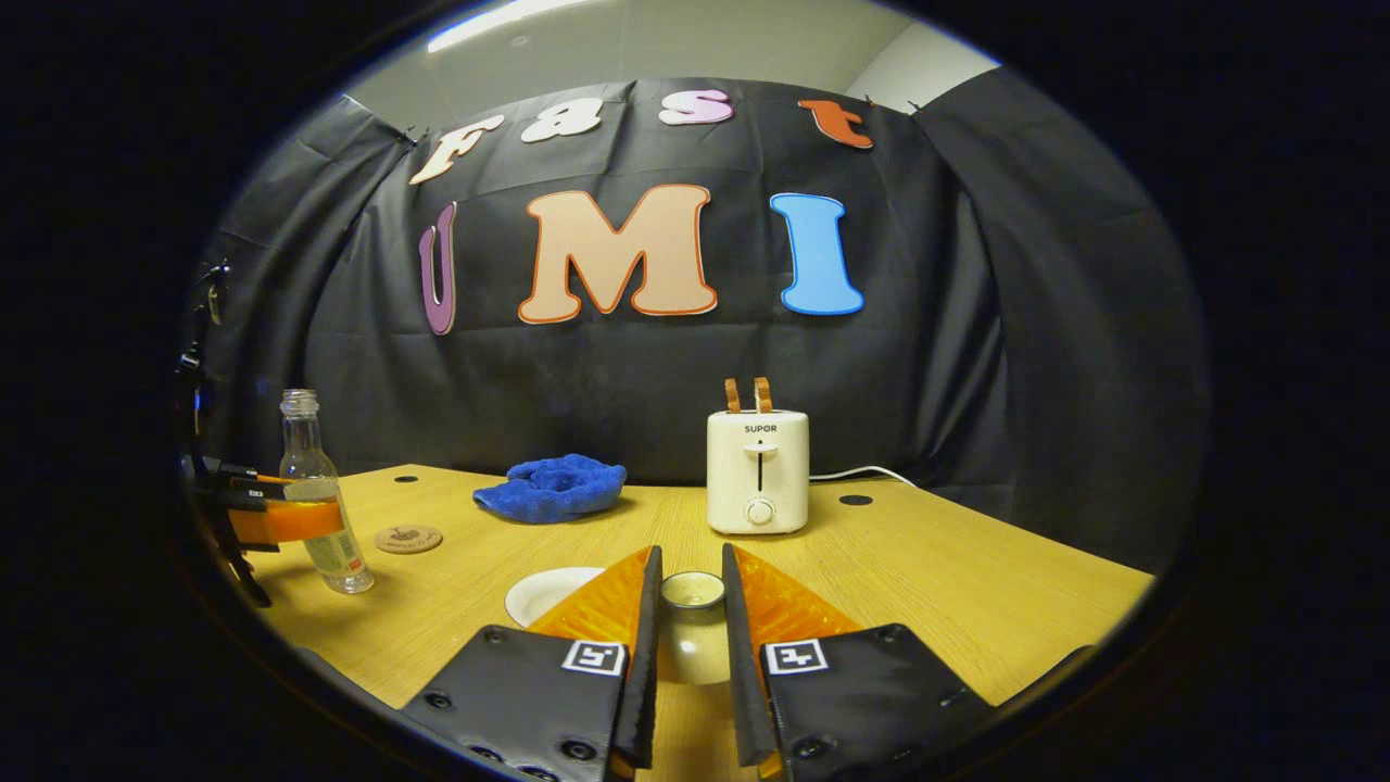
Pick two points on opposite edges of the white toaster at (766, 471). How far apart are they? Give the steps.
Physical size ≈ 12.9 cm
Opposite edges: (707, 471), (808, 471)
Size in the image = 808 - 707 = 101 px
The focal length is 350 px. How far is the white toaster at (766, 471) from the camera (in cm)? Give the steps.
Depth = focal length × physical size / size in the image = 350 × 12.9 / 101 = 44.7 cm
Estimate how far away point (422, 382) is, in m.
0.58
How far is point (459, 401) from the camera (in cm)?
63.1
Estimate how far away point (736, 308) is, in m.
0.64
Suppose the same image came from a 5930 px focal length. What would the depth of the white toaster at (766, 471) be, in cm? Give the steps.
Depth = focal length × physical size / size in the image = 5930 × 12.9 / 101 = 757.4 cm
